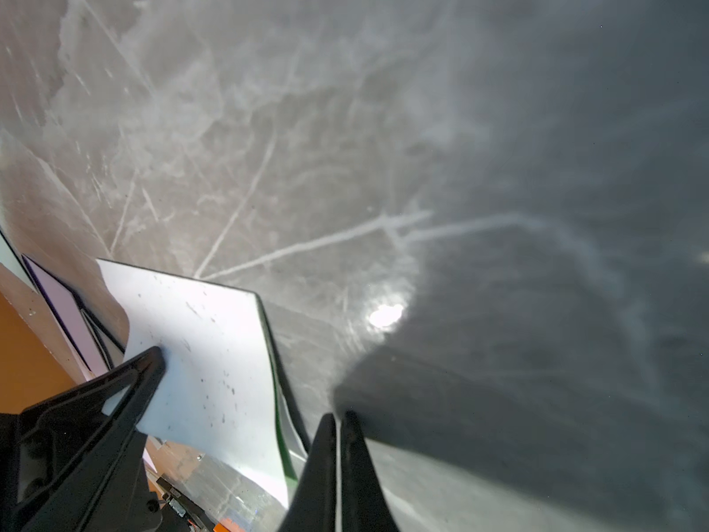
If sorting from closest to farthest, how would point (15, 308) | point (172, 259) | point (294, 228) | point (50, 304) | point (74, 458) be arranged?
point (294, 228) < point (172, 259) < point (74, 458) < point (50, 304) < point (15, 308)

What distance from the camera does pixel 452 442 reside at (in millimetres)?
78

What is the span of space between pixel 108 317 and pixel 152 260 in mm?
125

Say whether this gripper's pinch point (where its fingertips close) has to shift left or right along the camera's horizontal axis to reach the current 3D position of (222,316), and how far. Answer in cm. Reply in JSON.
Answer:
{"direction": "left", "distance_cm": 4.5}

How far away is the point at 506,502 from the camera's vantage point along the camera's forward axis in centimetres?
7.9

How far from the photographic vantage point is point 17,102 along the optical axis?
0.117 m

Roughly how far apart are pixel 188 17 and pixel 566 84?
68 mm

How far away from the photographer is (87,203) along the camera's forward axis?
12.8 cm

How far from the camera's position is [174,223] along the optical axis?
97 millimetres

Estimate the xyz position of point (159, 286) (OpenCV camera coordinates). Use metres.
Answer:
(-0.085, 0.008, 0.126)

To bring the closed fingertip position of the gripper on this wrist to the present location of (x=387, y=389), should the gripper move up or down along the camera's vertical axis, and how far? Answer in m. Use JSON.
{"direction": "up", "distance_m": 0.018}

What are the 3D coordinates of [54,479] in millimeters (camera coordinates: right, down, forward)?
(-136, 91, 129)

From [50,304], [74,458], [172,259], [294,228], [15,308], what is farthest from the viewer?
[15,308]

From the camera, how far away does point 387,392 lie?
82mm

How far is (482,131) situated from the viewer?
43mm

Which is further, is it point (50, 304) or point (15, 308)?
point (15, 308)

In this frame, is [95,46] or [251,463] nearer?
[95,46]

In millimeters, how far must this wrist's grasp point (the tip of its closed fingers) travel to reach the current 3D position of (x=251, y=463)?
81

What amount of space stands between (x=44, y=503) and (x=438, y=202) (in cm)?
20.1

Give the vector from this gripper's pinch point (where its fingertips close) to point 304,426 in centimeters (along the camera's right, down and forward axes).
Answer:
(-1.5, 1.1, 2.3)

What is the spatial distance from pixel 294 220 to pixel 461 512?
0.304 feet

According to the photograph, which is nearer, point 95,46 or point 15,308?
point 95,46

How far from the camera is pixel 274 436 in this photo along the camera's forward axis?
12.9 centimetres

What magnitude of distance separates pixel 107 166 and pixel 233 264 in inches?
2.48

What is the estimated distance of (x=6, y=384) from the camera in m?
0.576

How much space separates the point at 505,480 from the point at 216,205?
0.099 metres

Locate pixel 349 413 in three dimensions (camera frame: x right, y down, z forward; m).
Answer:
(-0.002, 0.042, 0.092)
